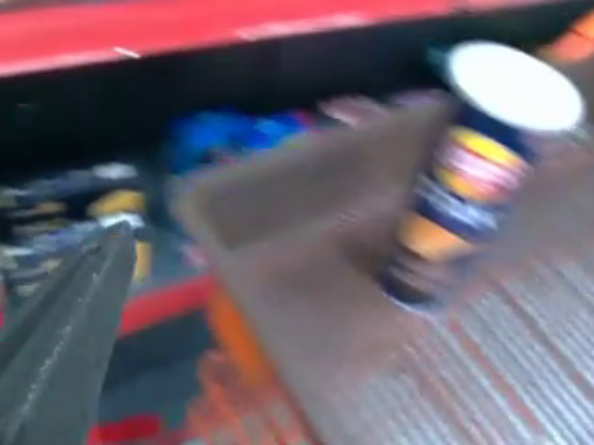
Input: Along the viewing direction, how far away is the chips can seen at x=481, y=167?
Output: 14.4 inches
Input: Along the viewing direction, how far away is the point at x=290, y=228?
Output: 18.8 inches
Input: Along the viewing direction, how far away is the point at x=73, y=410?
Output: 3.5 inches
